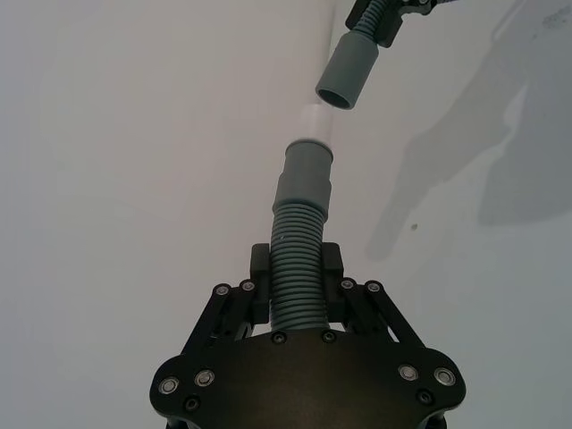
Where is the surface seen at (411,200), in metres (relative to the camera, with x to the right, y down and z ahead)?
(0.087, -0.011, 0.242)

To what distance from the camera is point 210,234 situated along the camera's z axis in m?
0.280

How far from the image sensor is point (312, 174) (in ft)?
0.524

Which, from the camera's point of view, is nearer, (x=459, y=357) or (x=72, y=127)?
(x=459, y=357)

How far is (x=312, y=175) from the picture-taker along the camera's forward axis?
160 millimetres

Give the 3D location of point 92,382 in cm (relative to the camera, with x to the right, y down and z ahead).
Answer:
(-13.9, 12.1, 25.1)

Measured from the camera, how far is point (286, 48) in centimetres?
31.9

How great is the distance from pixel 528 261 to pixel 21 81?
482 millimetres

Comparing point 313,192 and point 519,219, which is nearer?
point 313,192

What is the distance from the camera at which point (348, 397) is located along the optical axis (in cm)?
8.6

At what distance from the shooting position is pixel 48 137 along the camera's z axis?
1.133ft

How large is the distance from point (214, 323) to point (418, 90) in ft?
0.753

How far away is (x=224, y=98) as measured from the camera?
0.321 m

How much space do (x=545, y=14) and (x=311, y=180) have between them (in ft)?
0.746

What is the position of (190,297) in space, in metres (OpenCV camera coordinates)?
(-0.069, 0.060, 0.258)

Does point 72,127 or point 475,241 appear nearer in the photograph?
point 475,241

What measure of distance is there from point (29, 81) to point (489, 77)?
43.3 centimetres

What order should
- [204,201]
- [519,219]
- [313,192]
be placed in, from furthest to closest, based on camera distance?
[204,201], [519,219], [313,192]

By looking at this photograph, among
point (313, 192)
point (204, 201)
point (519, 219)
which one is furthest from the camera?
point (204, 201)

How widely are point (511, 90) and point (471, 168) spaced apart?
61 millimetres

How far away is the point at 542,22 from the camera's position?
9.56 inches

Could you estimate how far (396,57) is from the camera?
0.275 m

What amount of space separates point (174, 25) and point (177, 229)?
0.213m
